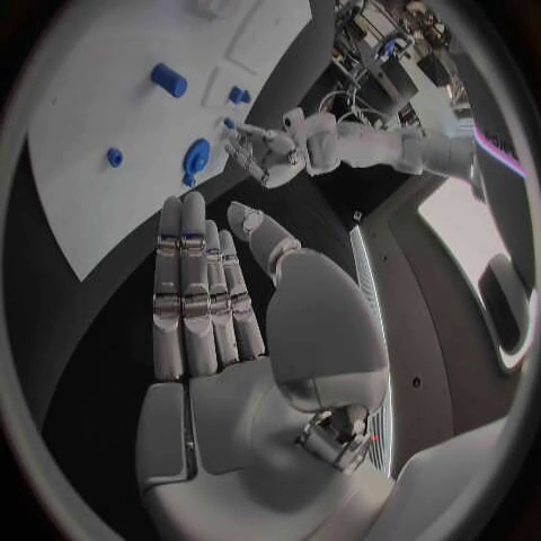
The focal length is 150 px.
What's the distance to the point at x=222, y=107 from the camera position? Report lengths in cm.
19.8

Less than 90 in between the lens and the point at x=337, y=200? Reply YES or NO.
NO

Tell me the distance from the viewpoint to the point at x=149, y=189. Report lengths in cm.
18.0

